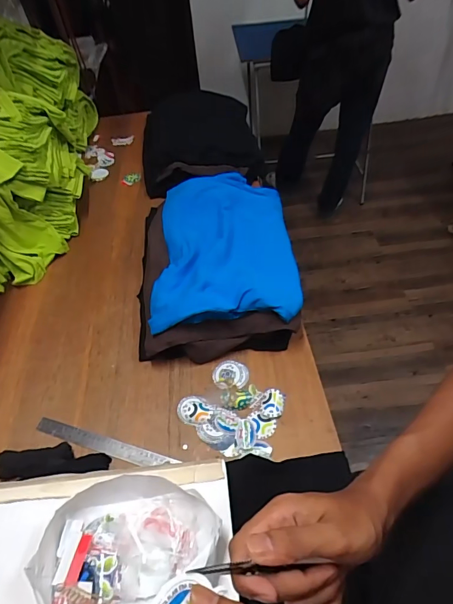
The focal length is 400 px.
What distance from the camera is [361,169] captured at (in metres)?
2.579

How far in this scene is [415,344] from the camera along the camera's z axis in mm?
1788

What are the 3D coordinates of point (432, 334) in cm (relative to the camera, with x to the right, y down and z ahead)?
(94.8, 14.8, 182.1)

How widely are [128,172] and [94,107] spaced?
415 mm

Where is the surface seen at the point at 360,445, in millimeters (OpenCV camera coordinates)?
(499, 535, 1477)

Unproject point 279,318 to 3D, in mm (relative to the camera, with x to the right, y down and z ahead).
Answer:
(107, 32, 794)

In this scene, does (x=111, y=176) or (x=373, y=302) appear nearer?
(x=111, y=176)

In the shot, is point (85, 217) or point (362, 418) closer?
point (85, 217)

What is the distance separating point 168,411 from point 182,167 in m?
0.732

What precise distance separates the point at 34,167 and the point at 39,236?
176 mm

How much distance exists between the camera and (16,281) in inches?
38.82

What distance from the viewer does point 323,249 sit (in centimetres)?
216.4

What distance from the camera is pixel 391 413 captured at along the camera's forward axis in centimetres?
156.3

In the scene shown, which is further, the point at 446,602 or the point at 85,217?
the point at 85,217

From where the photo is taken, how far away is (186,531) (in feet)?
1.581

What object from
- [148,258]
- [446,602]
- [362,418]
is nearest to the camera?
[446,602]

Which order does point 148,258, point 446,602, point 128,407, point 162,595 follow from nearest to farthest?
point 162,595, point 446,602, point 128,407, point 148,258

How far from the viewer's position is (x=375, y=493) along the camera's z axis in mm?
322

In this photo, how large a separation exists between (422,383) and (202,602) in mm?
1651

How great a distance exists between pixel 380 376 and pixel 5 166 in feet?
5.031

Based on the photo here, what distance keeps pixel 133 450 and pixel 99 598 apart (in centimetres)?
29.2

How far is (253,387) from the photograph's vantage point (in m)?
0.793

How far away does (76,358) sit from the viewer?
85.5cm
